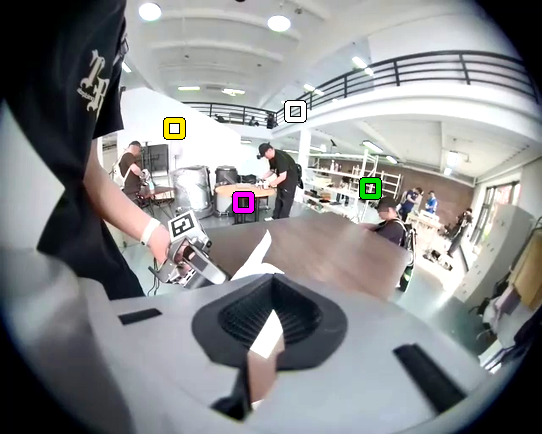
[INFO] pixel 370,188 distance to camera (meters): 2.54
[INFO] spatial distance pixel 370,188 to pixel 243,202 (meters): 2.83
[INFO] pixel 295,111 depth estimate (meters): 4.55
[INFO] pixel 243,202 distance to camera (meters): 1.96
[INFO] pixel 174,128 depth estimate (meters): 2.74
